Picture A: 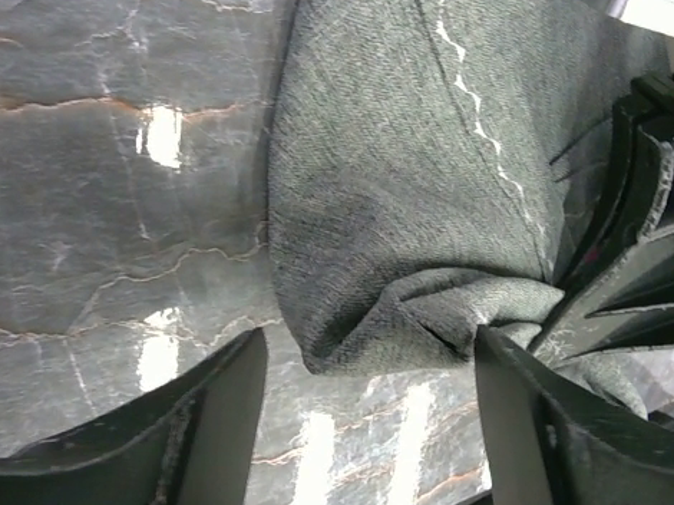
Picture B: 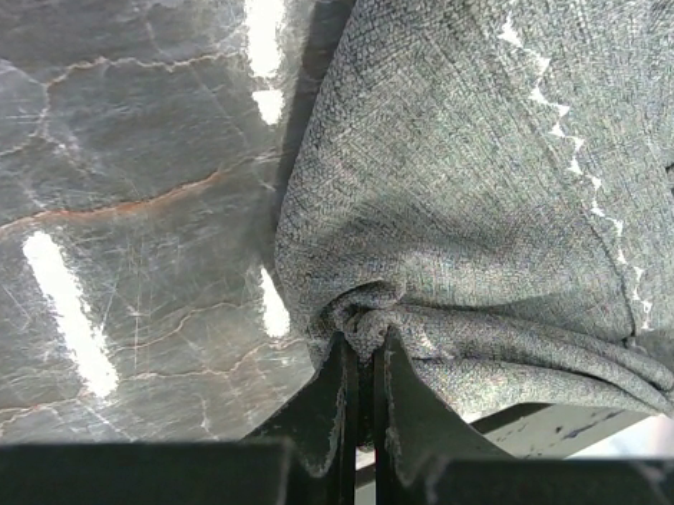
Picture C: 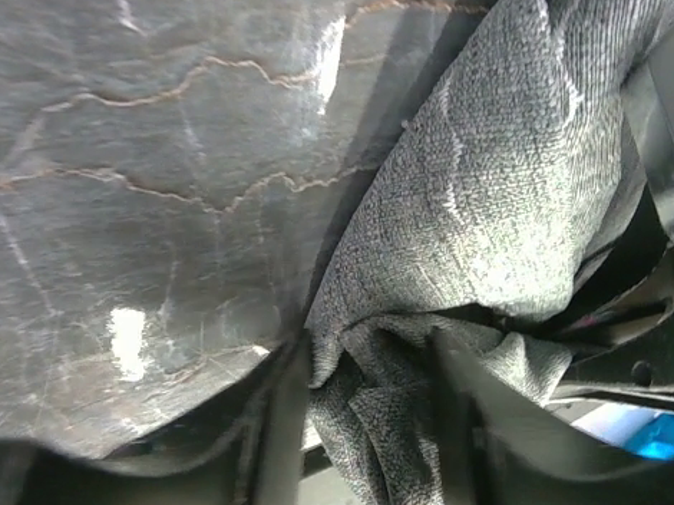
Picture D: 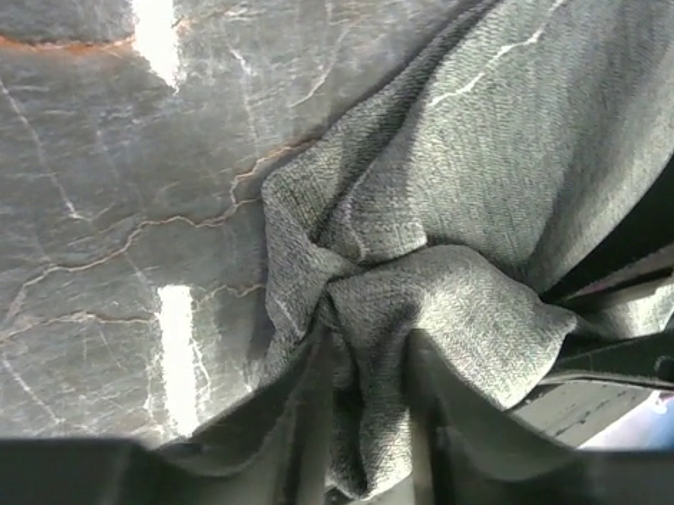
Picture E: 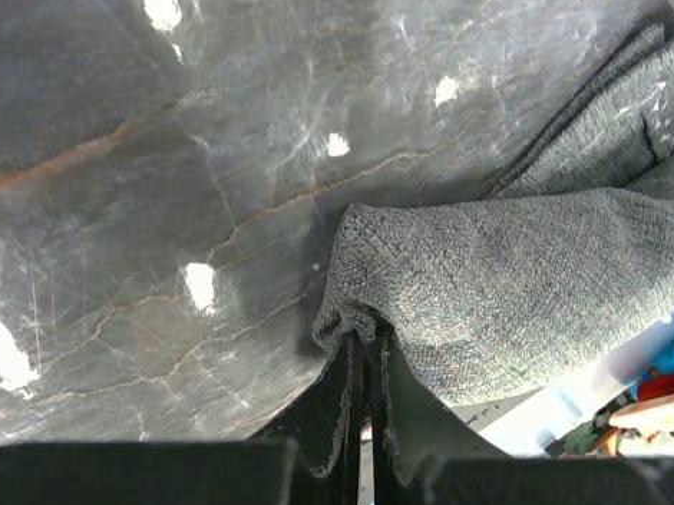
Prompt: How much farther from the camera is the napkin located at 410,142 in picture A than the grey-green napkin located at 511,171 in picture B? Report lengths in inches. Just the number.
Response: 1.5

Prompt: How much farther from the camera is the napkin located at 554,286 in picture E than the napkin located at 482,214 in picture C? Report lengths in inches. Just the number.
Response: 0.8

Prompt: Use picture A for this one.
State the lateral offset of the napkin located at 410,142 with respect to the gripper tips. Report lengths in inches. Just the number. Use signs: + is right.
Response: 0.5

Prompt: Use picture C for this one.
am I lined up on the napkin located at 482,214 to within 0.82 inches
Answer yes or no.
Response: No

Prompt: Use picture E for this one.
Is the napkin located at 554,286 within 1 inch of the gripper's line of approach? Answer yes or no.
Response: No

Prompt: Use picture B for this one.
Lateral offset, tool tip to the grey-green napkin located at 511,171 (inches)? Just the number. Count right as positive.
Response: 1.5

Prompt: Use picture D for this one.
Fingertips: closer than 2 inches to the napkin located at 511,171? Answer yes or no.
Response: No

